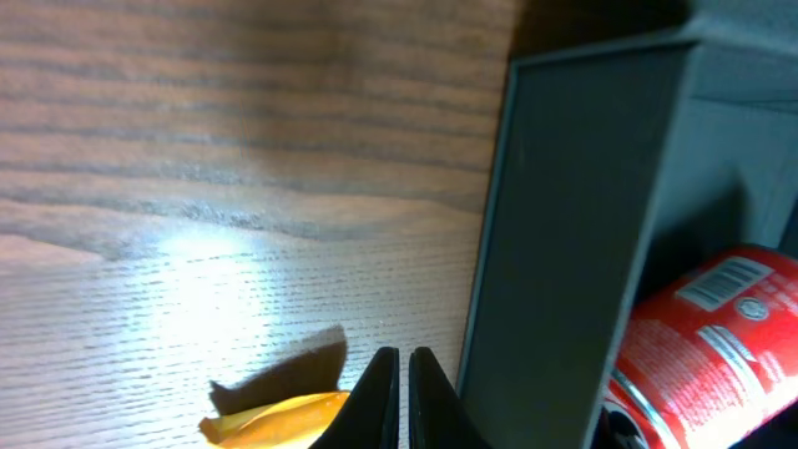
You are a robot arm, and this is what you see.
Q1. Is the can to the gripper's left or to its right?
A1. Right

Q2. How far in front of the tool tip does the can sit along the gripper's pointing direction, ignoring sideways offset?
A2. 4.9 centimeters

